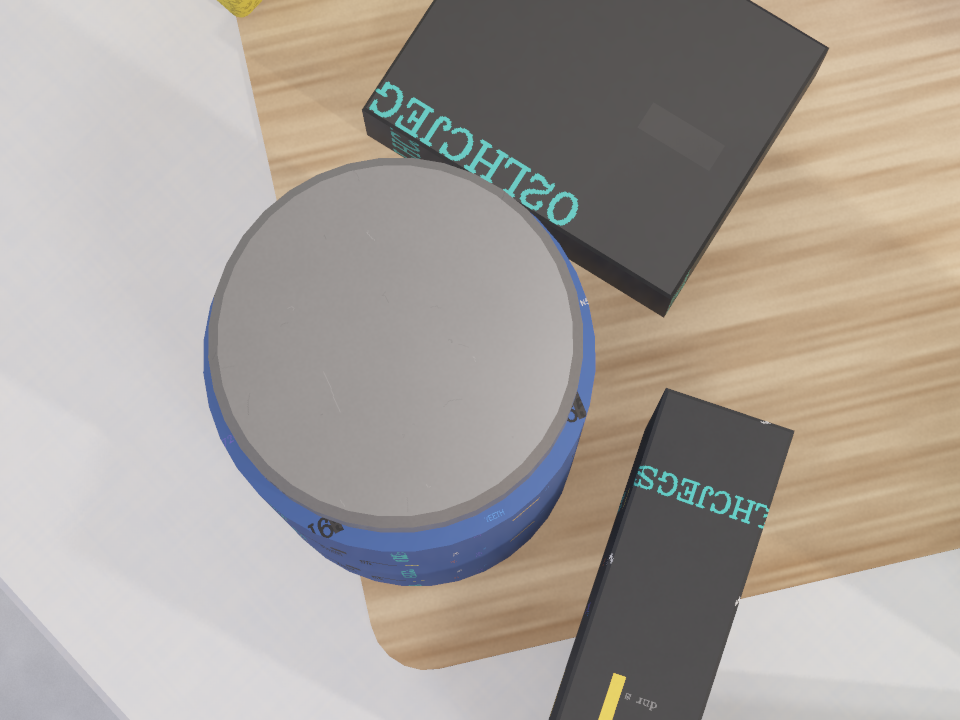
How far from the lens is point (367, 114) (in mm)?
579

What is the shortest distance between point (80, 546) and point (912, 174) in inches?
8.87

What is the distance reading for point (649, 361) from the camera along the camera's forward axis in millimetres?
594

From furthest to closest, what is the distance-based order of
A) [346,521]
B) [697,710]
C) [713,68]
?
1. [713,68]
2. [697,710]
3. [346,521]

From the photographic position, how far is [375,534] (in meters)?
0.465

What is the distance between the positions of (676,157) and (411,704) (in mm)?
146

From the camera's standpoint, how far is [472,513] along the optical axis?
0.454m

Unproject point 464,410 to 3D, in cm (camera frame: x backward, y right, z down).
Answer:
(-45.1, -0.3, 0.9)

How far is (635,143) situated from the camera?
57.5 centimetres

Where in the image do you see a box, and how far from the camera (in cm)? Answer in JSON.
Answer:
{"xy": [602, 118], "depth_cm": 57.6}

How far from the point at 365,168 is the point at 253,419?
0.172 feet

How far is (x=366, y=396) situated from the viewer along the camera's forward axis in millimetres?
452

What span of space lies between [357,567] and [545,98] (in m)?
0.122

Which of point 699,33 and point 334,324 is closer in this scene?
point 334,324

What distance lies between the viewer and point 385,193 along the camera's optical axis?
0.458 metres

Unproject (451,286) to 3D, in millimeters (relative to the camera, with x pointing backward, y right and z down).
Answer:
(-455, -5, -14)

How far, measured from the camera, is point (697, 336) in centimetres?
59.5

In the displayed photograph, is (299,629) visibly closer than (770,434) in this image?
No
